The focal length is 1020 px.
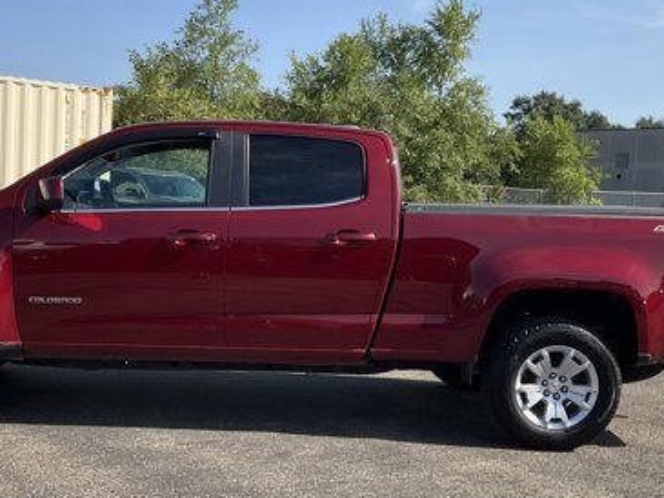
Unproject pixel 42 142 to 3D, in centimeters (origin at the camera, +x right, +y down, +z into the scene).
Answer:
(-463, -170, 1613)

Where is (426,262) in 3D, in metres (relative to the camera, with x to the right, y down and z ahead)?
(0.56, 0.08, 6.01)

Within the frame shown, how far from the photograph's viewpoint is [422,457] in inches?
229

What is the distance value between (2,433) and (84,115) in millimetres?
11515

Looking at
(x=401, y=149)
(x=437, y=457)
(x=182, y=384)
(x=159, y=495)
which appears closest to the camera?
(x=159, y=495)

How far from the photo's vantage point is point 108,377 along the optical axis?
25.6 ft

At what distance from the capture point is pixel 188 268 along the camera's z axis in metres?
5.93

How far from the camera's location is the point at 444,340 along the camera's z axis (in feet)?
19.9

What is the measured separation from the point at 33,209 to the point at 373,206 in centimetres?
200

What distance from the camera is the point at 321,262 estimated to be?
5.97m

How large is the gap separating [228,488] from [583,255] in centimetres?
254

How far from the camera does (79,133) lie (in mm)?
16641

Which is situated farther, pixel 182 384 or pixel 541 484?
pixel 182 384

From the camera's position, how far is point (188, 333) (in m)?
5.97

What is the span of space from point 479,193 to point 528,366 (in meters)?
37.4

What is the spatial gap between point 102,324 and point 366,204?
1.72 metres

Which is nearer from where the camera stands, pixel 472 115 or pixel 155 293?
pixel 155 293

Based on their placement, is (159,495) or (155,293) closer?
(159,495)

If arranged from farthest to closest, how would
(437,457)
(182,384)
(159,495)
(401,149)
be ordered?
1. (401,149)
2. (182,384)
3. (437,457)
4. (159,495)

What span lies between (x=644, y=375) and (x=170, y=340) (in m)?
2.99

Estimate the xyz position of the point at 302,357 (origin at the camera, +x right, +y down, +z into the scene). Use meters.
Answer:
(-0.17, 0.65, 6.05)

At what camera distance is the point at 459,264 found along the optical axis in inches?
237

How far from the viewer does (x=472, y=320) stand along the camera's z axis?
19.7ft
